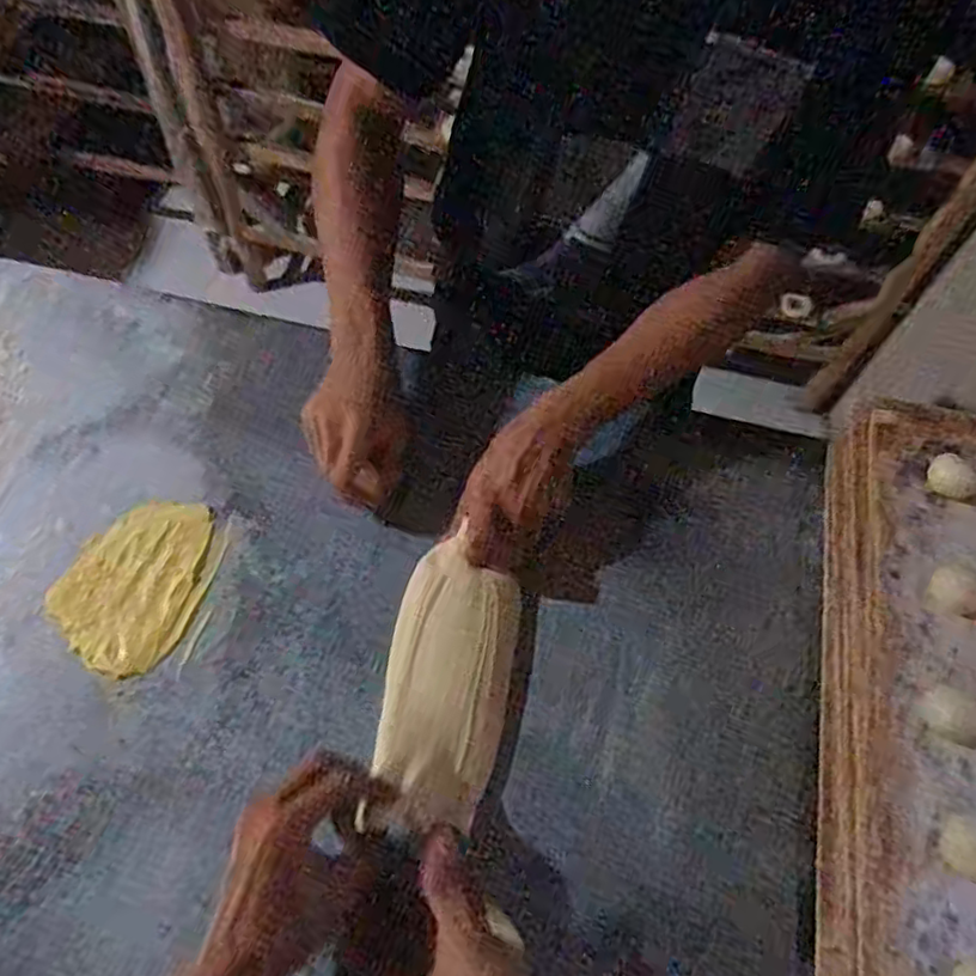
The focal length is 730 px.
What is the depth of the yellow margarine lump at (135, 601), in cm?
55.6
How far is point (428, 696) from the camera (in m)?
0.501
